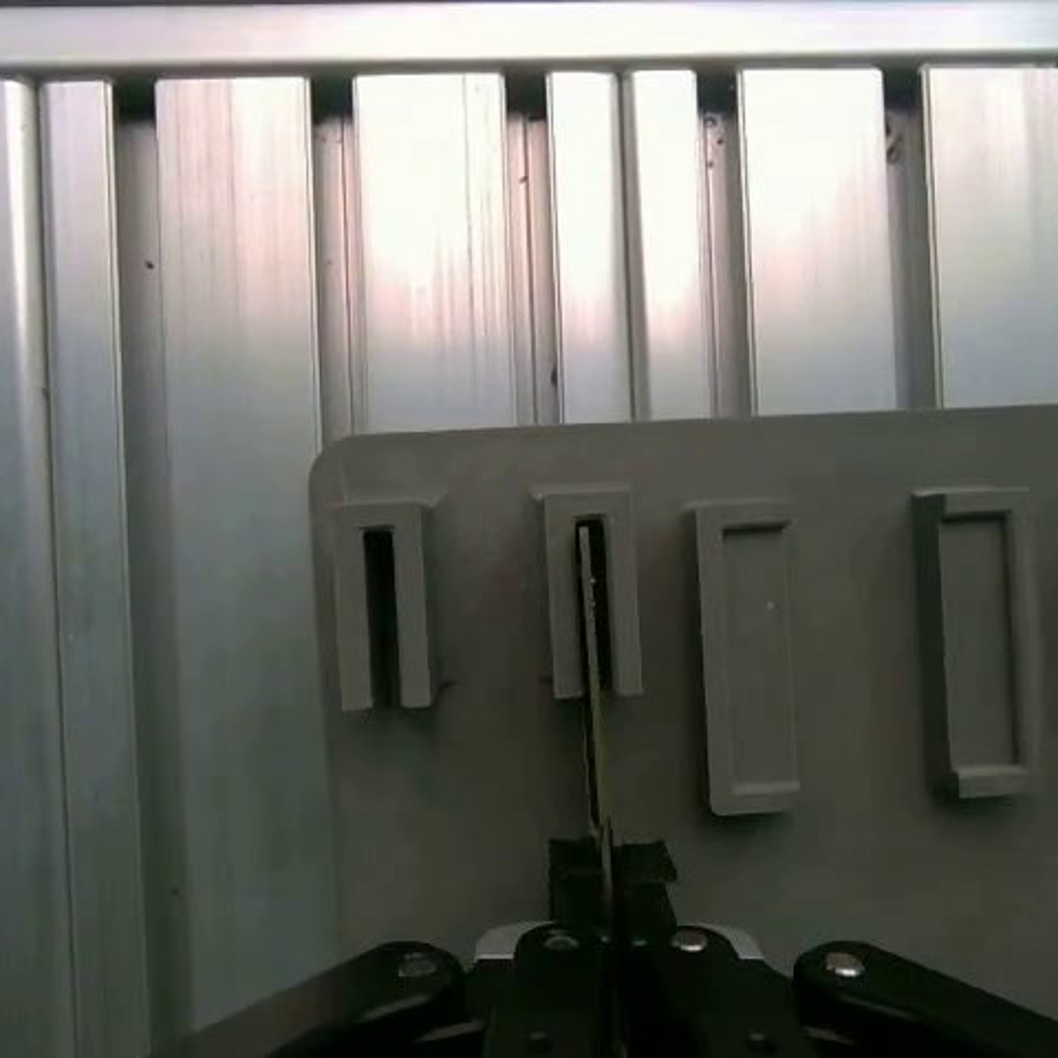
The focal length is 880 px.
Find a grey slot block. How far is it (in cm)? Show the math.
Location: (981, 673)
Endpoints: (972, 490), (987, 796)
Size in pixels = √((987 − 972)² + (796 − 490)²) = 306 px
True size ≈ 5.8 cm
Distance = focal length × true size ÷ size in pixels = 880 × 5.8 ÷ 306 = 16.7 cm
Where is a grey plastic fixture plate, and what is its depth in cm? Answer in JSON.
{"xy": [902, 743], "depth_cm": 17.4}
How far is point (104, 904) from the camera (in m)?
0.17
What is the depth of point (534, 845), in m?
0.17
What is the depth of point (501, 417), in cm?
17.9
